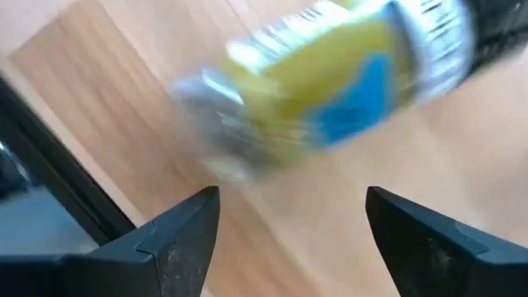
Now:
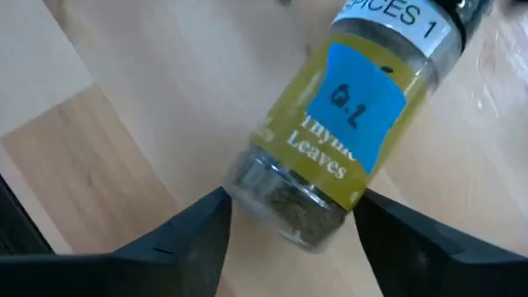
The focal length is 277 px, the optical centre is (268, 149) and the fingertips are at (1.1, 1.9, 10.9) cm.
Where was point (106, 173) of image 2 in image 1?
[113, 85]
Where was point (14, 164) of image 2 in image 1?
[29, 83]
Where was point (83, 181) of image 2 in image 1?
[94, 95]
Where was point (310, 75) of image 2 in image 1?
out of view
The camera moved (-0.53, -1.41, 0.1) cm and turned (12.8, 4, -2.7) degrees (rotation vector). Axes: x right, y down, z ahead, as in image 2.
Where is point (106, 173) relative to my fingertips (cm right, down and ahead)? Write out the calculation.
In image 1: (113, 85)
Lens distortion: small
Corrected for the turn = (113, 85) rotated by (-12.8, -4, 2.7) degrees = (93, 139)
Disparity in y = 139 - 173 = -34 px
Pixels from centre = 139 - 149 = -10 px
Depth = (focal length · move down - pixels from centre · move ahead) / disparity = (277 · (-1.41) - (-10) · 0.1) / (-34) = (-390.57 - (-1)) / (-34) = -389.57 / (-34) = 11.5 cm
Right of the camera = (x - centre x) · depth / focal length = (106 - 268) · 11.5 / 277 = -6.7 cm
Down from the camera = (y - centre y) · depth / focal length = (173 - 149) · 11.5 / 277 = 1.0 cm
Offset = (right, down, depth) - fingertips = (-6.7, 1.0, 11.5) - (1.1, 1.9, 10.9) = (-7.8, -0.9, 0.6) cm
Is that point where the fingertips would close? no
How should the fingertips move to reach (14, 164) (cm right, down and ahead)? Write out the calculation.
In image 1: (29, 83)
Lens distortion: small
Corrected for the turn = (29, 83) rotated by (-12.8, -4, 2.7) degrees = (4, 132)
Disparity in y = 132 - 164 = -32 px
Pixels from centre = 132 - 149 = -17 px
Depth = (focal length · move down - pixels from centre · move ahead) / disparity = (277 · (-1.41) - (-17) · 0.1) / (-32) = (-390.57 - (-1.7)) / (-32) = -388.87 / (-32) = 12.2 cm
Right of the camera = (x - centre x) · depth / focal length = (14 - 268) · 12.2 / 277 = -11.2 cm
Down from the camera = (y - centre y) · depth / focal length = (164 - 149) · 12.2 / 277 = 0.7 cm
Offset = (right, down, depth) - fingertips = (-11.2, 0.7, 12.2) - (1.1, 1.9, 10.9) = (-12.3, -1.2, 1.3) cm
Is that point where the fingertips would close? no
